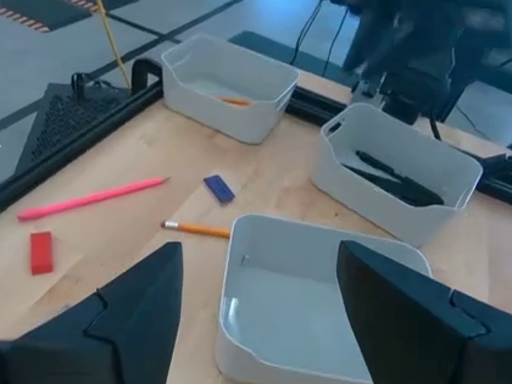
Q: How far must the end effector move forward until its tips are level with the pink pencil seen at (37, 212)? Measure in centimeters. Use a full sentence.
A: In the pointing direction, the distance still to close between the jaws and the pink pencil seen at (37, 212) is 31.0 centimeters.
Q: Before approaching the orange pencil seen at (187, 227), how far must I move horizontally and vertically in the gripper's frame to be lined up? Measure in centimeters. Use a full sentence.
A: Aligning the claw with the orange pencil seen at (187, 227) in gripper coordinates takes 5.7 centimeters to the left and 14.2 centimeters down.
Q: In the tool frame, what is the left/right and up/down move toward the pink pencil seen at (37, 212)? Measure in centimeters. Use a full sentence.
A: The alignment correction needed for the pink pencil seen at (37, 212) in gripper coordinates is 22.4 centimeters to the left and 11.6 centimeters down.
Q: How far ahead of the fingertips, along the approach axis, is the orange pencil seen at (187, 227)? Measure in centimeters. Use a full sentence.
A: The gripper's remaining advance to be level with the orange pencil seen at (187, 227) is 32.6 centimeters.
